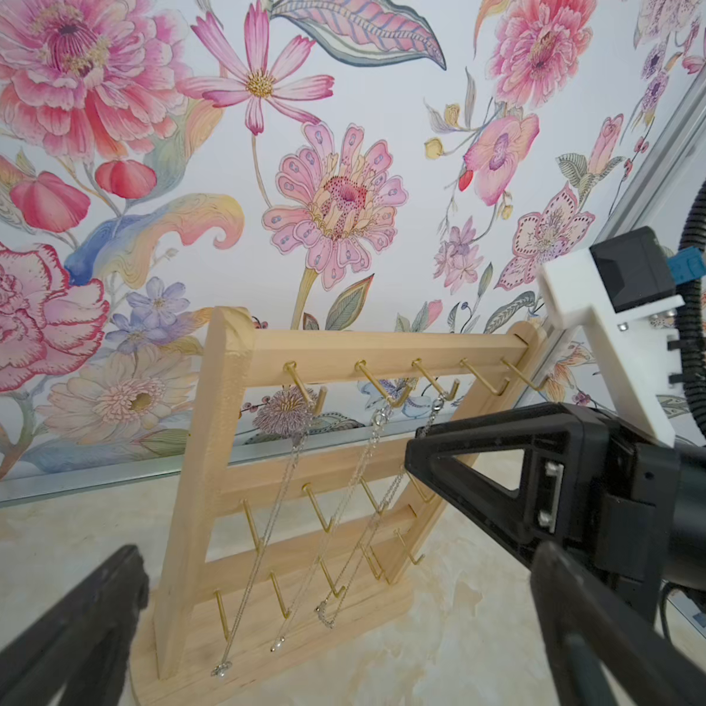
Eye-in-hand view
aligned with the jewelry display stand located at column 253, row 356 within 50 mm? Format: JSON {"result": true}
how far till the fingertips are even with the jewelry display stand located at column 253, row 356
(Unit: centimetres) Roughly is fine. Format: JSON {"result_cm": 9}
